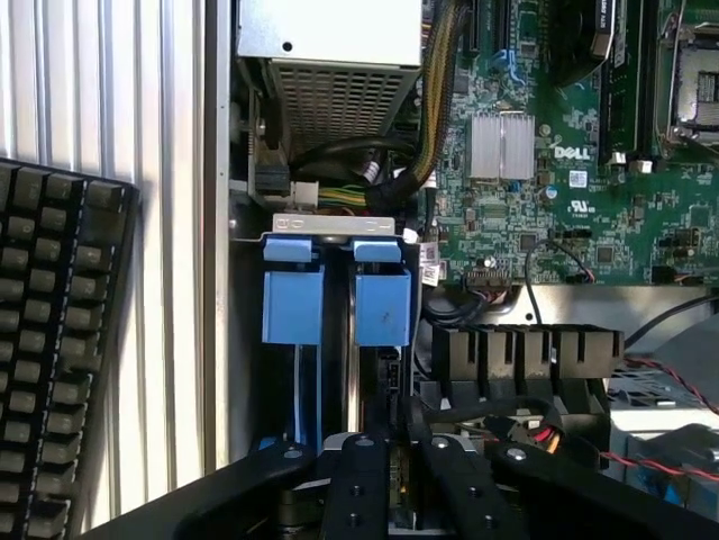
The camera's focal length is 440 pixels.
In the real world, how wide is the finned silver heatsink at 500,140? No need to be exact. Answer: My estimate is 47 mm.
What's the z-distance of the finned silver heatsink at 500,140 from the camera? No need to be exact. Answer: 297 mm, roughly.
